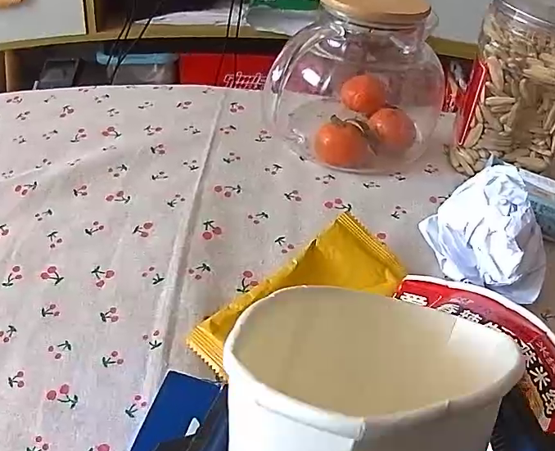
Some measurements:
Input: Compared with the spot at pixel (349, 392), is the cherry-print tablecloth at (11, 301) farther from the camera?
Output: yes
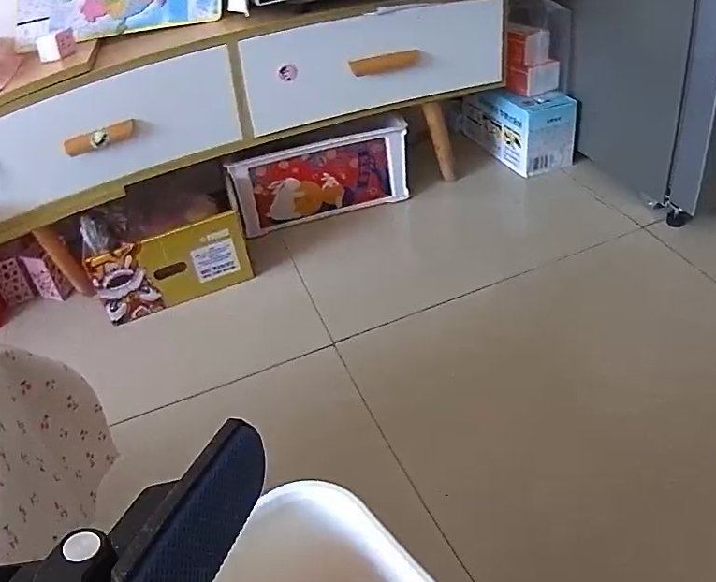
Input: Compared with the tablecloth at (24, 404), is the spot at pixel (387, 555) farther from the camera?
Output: no
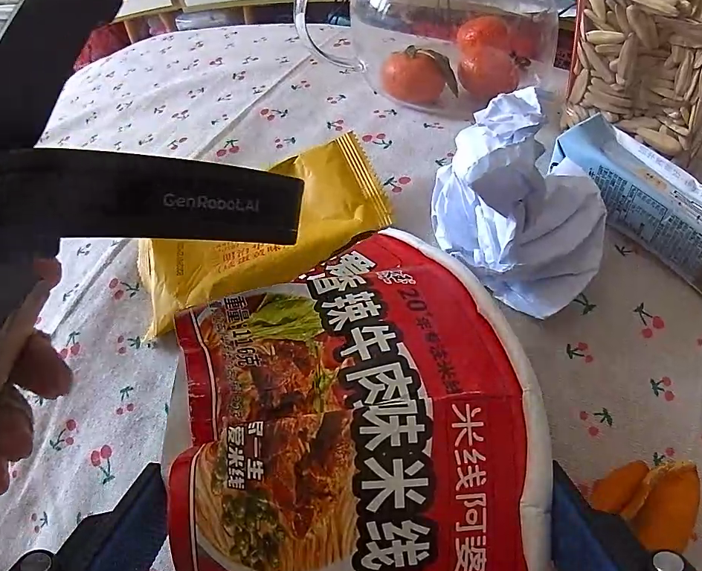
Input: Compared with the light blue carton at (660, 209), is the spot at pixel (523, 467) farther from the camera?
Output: no
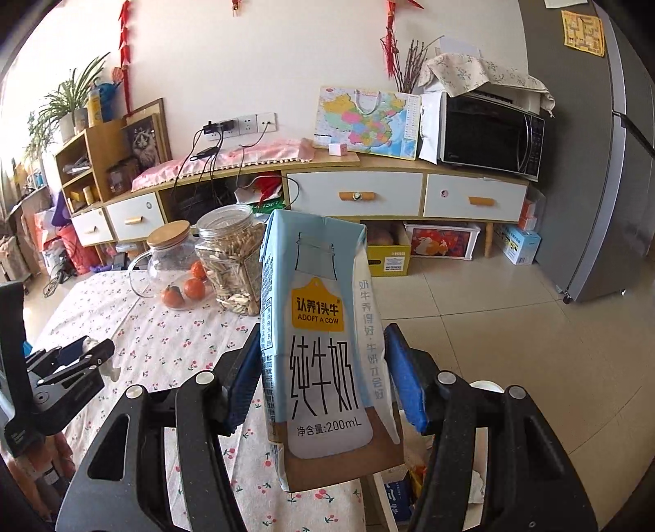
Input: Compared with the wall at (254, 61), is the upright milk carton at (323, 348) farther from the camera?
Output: no
